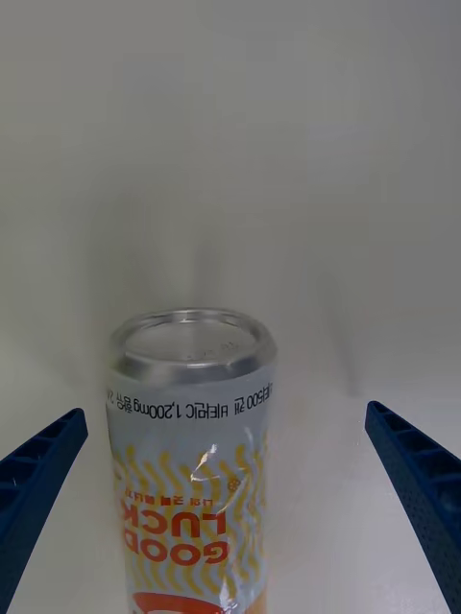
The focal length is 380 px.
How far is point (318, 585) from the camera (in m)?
0.170
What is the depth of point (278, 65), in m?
0.110
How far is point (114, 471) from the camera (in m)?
0.113
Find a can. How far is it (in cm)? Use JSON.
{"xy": [187, 416], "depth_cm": 9.6}
